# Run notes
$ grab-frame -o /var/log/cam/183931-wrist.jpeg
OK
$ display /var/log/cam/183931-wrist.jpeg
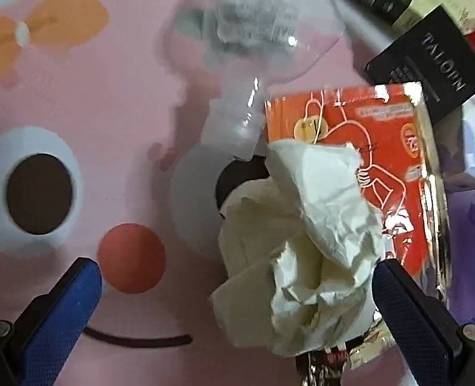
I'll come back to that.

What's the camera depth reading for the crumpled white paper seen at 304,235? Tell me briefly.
It's roughly 11.6 centimeters from the lens.

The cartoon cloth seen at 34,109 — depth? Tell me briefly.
Somewhere near 15.3 centimeters.

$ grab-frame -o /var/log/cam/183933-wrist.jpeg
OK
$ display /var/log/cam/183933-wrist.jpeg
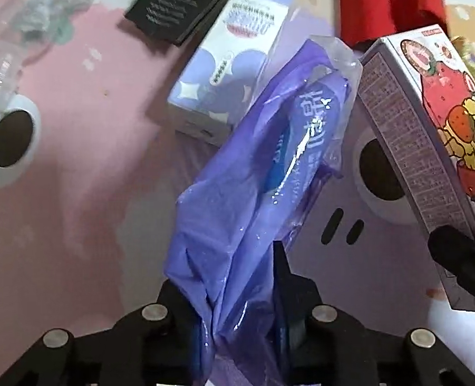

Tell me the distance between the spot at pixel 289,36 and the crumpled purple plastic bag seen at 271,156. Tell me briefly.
Straight line: 15.5 centimeters.

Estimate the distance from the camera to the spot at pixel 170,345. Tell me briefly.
It's 7.0 centimeters away.

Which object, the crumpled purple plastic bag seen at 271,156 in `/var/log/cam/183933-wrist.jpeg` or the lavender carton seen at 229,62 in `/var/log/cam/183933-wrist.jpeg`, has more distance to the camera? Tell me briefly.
It's the lavender carton.

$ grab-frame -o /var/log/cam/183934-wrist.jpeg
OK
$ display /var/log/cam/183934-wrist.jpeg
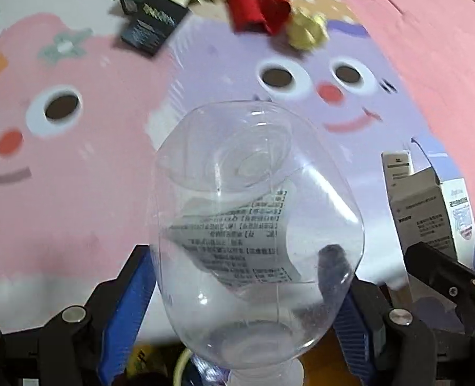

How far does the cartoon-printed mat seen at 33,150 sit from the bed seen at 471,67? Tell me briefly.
approx 103.3 centimeters

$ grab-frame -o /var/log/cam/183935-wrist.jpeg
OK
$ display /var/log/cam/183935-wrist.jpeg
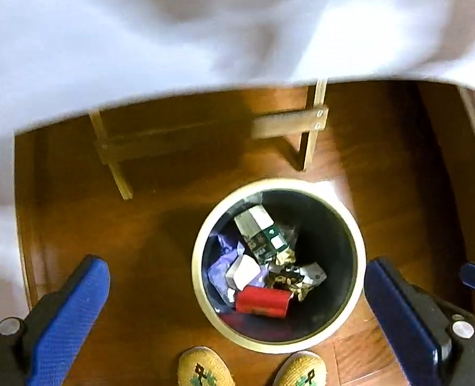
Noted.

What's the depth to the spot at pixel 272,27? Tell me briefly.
Looks like 11.6 centimeters.

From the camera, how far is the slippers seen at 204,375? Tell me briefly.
Somewhere near 56.4 centimeters.

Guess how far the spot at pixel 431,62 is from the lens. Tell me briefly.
Around 15.5 centimeters.

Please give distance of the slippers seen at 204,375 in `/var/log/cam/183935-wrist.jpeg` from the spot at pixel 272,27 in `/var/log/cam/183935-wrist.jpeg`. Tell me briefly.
Close to 62.1 centimeters.

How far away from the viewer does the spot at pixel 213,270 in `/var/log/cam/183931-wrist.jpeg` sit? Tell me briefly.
16.5 centimeters, roughly.

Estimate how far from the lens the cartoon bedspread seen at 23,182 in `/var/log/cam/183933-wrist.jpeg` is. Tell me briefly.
Somewhere near 17.3 centimeters.

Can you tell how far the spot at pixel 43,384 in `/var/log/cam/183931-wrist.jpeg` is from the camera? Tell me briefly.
The spot at pixel 43,384 in `/var/log/cam/183931-wrist.jpeg` sits about 6.5 centimeters away.

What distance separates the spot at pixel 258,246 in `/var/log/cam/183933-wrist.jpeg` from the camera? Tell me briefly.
Close to 8.6 centimeters.

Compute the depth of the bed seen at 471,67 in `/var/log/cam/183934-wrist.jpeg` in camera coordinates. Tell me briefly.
Around 71.3 centimeters.

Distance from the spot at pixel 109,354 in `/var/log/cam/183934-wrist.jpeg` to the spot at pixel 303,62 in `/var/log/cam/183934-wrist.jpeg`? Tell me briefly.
Approximately 38.7 centimeters.

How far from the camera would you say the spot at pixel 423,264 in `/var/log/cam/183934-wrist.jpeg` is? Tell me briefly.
Somewhere near 15.0 centimeters.

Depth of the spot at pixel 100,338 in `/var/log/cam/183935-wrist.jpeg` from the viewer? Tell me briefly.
I'd say 60.5 centimeters.

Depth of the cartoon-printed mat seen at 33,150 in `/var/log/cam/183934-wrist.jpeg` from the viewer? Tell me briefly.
Estimated at 27.8 centimeters.

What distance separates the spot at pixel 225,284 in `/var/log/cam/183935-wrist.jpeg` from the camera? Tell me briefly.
Approximately 54.0 centimeters.

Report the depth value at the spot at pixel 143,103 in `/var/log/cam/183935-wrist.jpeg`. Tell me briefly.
It's 71.4 centimeters away.

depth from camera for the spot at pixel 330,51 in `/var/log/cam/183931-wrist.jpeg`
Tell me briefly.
I'd say 20.0 centimeters.

